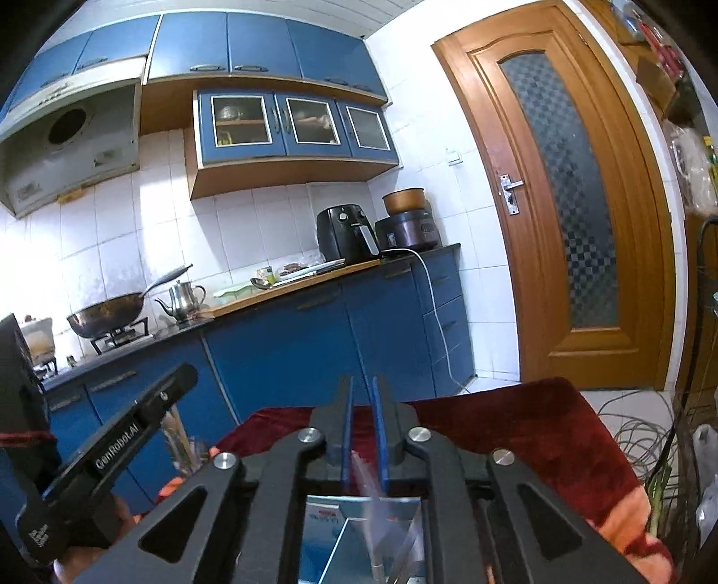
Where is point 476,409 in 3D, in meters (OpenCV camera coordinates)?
(0.161, 0.135, 0.341)

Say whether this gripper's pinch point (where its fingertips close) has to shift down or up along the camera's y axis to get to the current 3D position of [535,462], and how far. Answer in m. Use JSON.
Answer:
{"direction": "down", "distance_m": 0.119}

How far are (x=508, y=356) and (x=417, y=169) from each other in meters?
1.143

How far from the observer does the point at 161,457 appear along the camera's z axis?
0.520 meters

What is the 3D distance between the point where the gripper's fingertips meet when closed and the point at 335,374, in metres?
0.780

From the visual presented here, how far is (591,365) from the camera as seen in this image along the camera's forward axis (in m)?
0.903

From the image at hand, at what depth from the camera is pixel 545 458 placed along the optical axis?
20.7cm

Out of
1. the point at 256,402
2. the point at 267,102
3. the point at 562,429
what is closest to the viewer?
the point at 562,429

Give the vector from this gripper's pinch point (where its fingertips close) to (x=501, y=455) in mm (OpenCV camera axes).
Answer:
(39, 4, -67)

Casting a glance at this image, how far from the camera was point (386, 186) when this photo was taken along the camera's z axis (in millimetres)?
1557

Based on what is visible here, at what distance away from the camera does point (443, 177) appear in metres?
1.271

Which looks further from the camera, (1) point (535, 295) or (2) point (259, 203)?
(2) point (259, 203)

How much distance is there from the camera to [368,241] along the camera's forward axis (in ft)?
3.693

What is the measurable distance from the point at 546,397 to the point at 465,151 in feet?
4.114

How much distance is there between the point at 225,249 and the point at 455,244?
1.118 meters

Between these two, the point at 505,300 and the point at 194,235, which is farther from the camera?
the point at 505,300

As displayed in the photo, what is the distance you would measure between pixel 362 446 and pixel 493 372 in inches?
52.59

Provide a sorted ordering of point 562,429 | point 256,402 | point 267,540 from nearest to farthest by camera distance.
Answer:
1. point 267,540
2. point 562,429
3. point 256,402

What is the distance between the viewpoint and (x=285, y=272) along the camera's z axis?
105.5 centimetres

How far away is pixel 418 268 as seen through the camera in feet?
3.810

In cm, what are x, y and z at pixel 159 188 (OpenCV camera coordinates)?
(-89.4, -55.1, 89.5)

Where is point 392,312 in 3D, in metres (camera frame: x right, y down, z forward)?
(0.127, 0.003, 1.060)

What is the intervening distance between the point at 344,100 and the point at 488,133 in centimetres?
77.1

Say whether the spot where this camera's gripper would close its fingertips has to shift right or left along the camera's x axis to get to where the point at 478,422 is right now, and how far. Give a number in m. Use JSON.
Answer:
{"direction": "right", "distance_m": 0.152}

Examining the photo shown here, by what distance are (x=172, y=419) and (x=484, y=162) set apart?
136.9 centimetres

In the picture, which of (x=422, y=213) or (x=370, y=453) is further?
(x=422, y=213)

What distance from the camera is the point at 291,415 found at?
1.487ft
